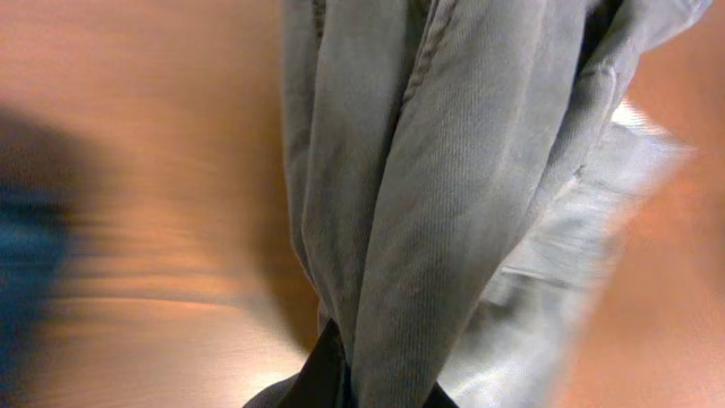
With point 340,383 set to zero depth, point 543,375 sits at 20.5cm.
Point 589,235 is more remote from the camera than point 143,170 by 4.7cm.
The distance between the camera and point 171,302 comes out to 23.8cm.
In camera coordinates, point 596,189 has a depth of 29.4cm.
